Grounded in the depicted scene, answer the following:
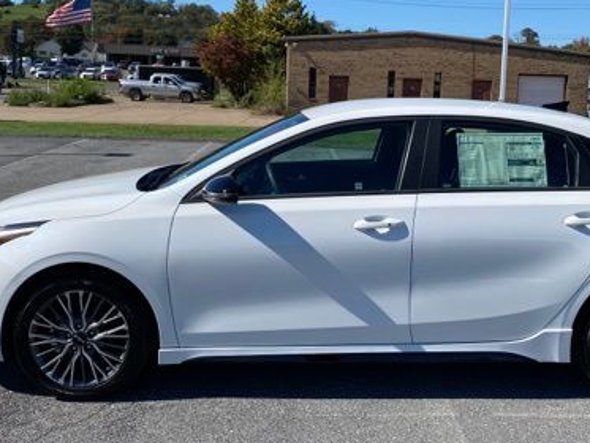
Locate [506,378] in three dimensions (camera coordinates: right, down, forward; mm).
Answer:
(1229, 910, 4504)

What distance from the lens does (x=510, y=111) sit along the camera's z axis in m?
4.26

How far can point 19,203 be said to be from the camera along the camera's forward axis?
14.7ft

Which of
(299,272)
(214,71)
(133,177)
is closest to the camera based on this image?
(299,272)

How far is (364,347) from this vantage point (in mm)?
4092

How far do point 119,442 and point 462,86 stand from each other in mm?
40569

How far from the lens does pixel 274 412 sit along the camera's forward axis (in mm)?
4048

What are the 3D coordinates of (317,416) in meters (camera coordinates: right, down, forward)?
(0.12, 0.98, 4.00)

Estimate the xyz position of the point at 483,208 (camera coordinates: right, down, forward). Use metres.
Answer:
(0.97, -0.07, 3.98)

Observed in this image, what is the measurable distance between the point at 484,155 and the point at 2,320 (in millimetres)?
2653

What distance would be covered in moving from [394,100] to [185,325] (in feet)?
5.72

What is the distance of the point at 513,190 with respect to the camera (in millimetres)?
4054

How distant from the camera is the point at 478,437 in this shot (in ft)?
12.4

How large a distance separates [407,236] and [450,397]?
3.15ft

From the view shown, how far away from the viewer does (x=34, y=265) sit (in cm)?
402

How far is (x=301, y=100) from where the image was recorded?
141ft

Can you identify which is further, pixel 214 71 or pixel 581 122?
pixel 214 71

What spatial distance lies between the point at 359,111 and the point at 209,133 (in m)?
17.9

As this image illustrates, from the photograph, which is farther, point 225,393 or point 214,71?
point 214,71

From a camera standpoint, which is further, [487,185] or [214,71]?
[214,71]

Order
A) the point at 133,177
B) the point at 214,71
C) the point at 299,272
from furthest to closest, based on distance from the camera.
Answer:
the point at 214,71
the point at 133,177
the point at 299,272

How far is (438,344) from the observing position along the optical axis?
13.4ft

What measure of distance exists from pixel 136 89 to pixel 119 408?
5378cm
